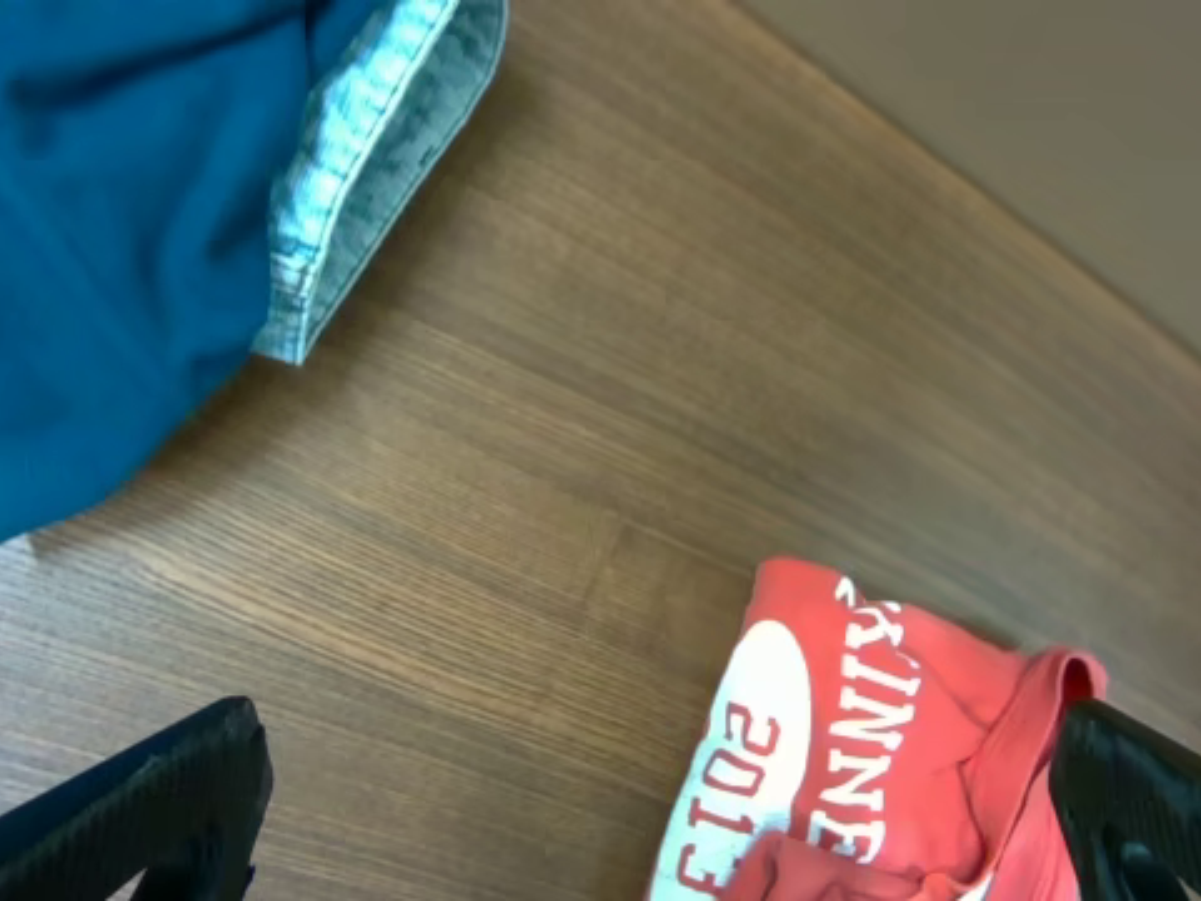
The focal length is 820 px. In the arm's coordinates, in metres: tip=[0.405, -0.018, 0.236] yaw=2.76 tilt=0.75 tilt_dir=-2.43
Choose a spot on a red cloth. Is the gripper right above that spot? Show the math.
Red cloth: at (861, 797)
Where the gripper would land: (411, 649)
Error right in the image ≈ 0.179 m
Error up in the image ≈ -0.061 m
Image right, in the arm's axes = (cos(yaw), sin(yaw)) = (cos(2.76), sin(2.76)) = (-0.928, 0.372)
Image up, in the arm's axes = (-sin(yaw), cos(yaw)) = (-0.372, -0.928)
Move = error right · image right + error up · image up = 0.179 · (-0.928, 0.372) + (-0.061) · (-0.372, -0.928) = (-0.143, 0.123) m
Goal = tip + move = (0.405, -0.018) + (-0.143, 0.123) = (0.262, 0.105) m
Length of the move = √((-0.143)² + 0.123²) = 0.189 m
Lined up (within 0.02 m)? 0.189 ≥ 0.02, so no
